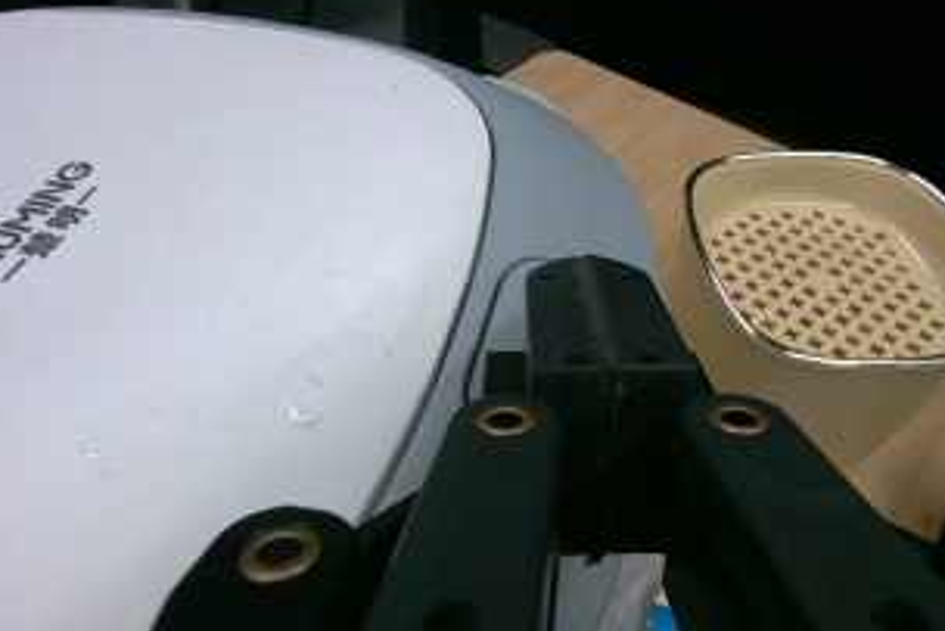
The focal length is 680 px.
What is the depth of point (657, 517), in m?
0.089
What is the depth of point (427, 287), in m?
0.121
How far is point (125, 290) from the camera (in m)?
0.116
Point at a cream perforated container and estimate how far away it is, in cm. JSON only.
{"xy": [843, 293], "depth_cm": 33.2}
